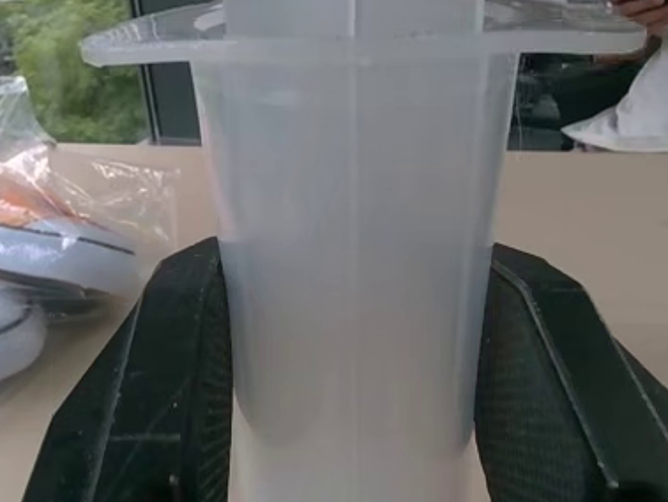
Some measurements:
For this image, determine the depth of point x=306, y=255. Answer: approx. 80 millimetres
Measure how far point x=410, y=469 and point x=260, y=175 are from each other. Answer: approx. 42 millimetres
Tell me the depth offset from point x=280, y=188 to point x=2, y=359. Answer: approx. 234 millimetres
200 millimetres — is point x=410, y=469 closer than that to the camera? Yes or no? Answer: yes
Pick the nearer of point x=486, y=207 and point x=66, y=354. Answer: point x=486, y=207
